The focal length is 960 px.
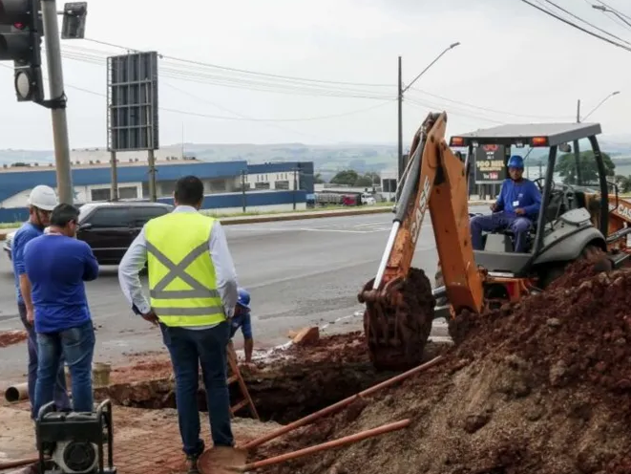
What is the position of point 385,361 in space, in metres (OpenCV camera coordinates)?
(0.57, 1.02, 7.85)

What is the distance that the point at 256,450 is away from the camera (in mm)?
6633

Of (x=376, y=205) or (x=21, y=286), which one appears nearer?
(x=21, y=286)

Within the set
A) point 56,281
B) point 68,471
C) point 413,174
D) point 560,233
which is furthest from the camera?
point 560,233

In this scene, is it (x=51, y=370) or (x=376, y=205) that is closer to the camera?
(x=51, y=370)

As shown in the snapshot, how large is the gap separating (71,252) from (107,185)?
5911 centimetres

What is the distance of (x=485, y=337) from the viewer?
279 inches

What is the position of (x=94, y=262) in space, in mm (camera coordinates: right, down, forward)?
(-1630, 187, 7085)

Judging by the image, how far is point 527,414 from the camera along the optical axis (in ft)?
18.5

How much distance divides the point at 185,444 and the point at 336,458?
3.37 feet

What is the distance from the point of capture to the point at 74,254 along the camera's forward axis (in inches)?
268

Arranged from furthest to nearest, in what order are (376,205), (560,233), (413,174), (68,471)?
1. (376,205)
2. (560,233)
3. (413,174)
4. (68,471)

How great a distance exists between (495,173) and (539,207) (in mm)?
868

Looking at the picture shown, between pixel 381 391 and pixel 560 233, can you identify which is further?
pixel 560 233

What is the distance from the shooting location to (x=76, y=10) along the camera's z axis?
12.1 m

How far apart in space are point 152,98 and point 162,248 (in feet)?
80.0

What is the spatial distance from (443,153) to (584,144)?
348 centimetres

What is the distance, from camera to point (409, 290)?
25.9ft

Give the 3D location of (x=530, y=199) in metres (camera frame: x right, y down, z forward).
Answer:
(2.36, -0.41, 10.59)

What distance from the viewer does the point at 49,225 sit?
23.5 feet

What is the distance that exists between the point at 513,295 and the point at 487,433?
4884 mm

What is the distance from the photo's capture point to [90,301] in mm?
16098

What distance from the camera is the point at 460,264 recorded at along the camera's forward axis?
8958mm
